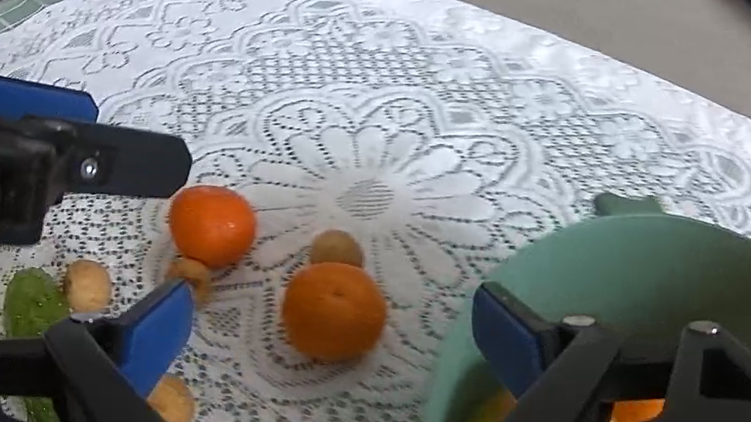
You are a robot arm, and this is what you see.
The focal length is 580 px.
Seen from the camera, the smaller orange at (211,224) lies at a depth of 0.280m.
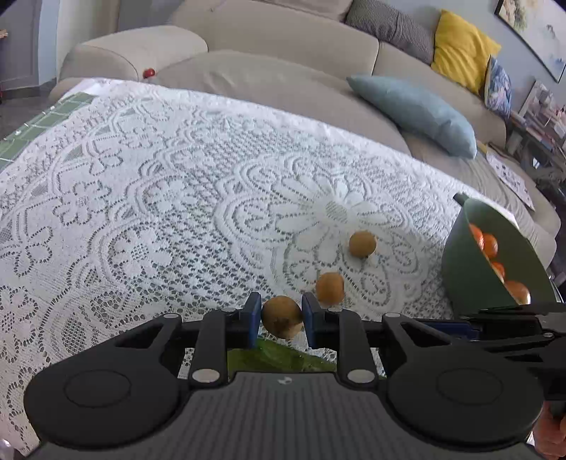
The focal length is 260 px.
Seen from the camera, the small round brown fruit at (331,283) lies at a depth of 0.199m.
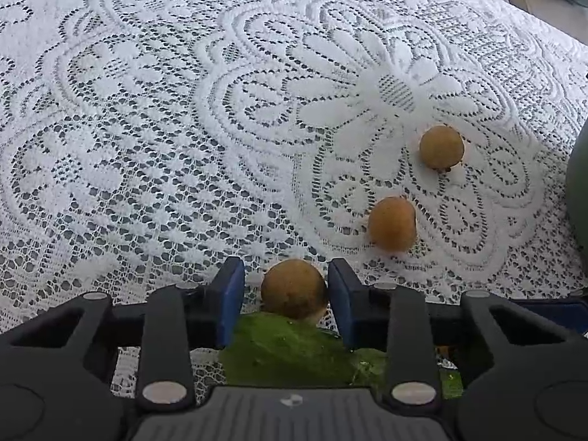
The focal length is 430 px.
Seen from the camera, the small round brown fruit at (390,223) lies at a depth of 0.188m.
